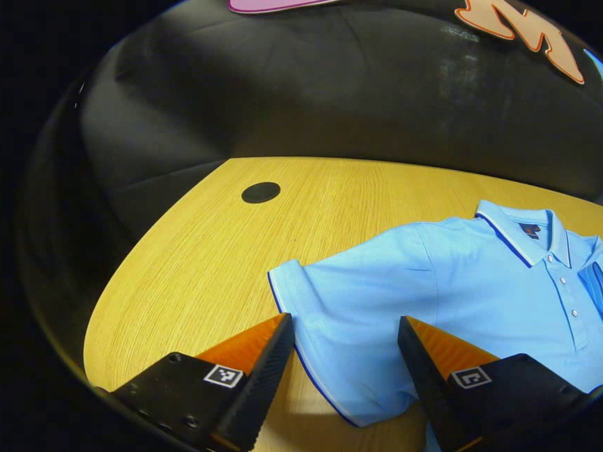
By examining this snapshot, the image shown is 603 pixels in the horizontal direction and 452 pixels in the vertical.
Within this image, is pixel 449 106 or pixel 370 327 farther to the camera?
pixel 449 106

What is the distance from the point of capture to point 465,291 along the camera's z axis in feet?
0.456

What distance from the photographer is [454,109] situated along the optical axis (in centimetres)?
23.8

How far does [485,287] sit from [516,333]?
5.8 centimetres

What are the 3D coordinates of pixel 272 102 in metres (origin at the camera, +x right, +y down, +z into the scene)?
(-0.059, -0.226, 0.309)

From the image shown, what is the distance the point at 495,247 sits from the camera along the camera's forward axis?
6.60 inches

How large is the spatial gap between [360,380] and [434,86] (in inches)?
15.70

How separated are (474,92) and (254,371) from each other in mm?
431

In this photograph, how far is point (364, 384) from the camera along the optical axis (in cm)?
9.9

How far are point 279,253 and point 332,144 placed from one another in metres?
0.239

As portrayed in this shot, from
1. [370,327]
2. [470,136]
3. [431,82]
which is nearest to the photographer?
[370,327]

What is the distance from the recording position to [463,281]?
5.79 inches

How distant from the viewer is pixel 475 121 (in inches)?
9.30

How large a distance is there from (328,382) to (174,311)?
5.62 inches

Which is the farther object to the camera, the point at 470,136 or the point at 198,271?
the point at 470,136

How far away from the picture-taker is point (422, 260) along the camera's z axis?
171 millimetres

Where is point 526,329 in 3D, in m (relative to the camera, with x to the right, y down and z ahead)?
(0.177, 0.099, 0.090)

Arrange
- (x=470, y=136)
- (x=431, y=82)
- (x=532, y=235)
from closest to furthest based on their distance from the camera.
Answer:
(x=532, y=235), (x=431, y=82), (x=470, y=136)

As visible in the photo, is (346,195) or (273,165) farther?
(273,165)

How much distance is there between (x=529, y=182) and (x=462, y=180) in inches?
7.78

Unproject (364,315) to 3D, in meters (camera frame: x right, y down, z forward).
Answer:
(0.042, 0.072, 0.142)

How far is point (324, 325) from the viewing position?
0.451 feet

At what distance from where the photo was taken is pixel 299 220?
0.795 ft
